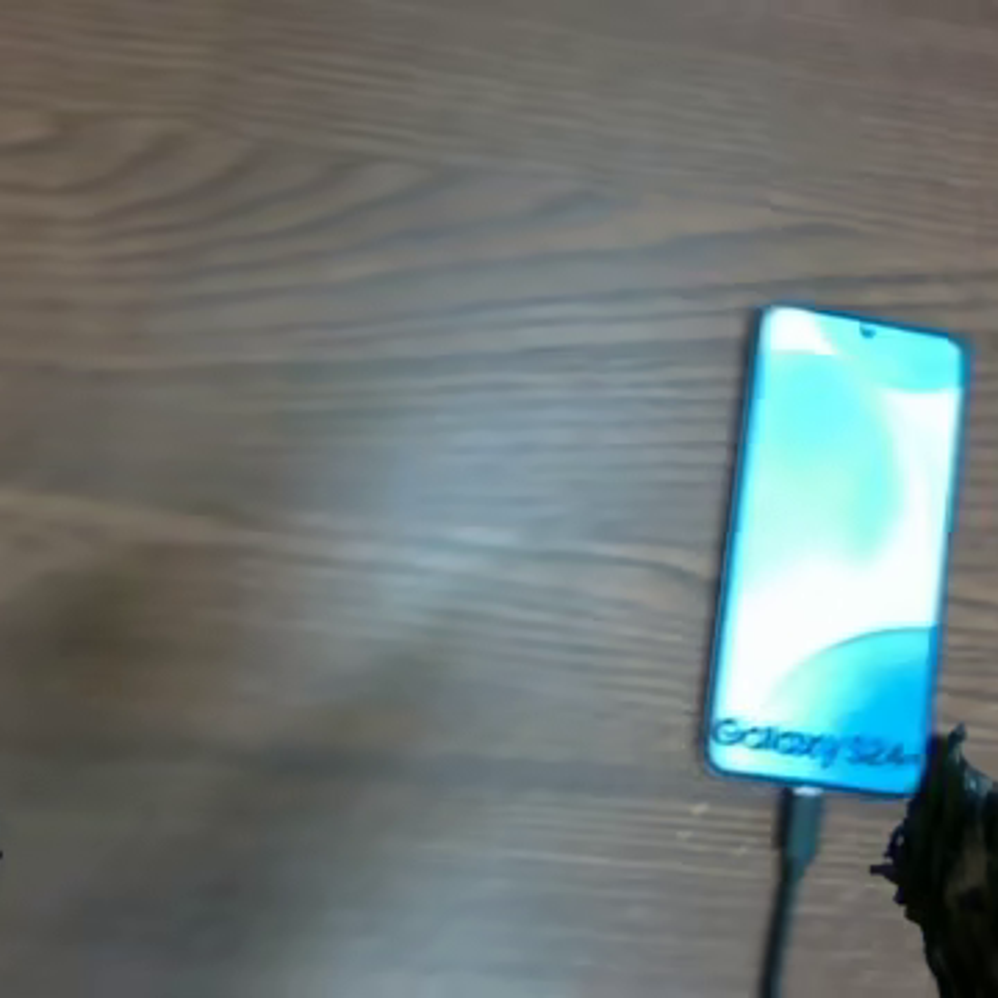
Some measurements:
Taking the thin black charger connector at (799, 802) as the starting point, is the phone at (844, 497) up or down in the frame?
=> Up
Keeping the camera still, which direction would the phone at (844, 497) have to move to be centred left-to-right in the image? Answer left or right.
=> Left
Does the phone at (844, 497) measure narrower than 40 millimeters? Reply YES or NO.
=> NO
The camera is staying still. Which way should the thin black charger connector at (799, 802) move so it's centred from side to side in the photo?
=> Left
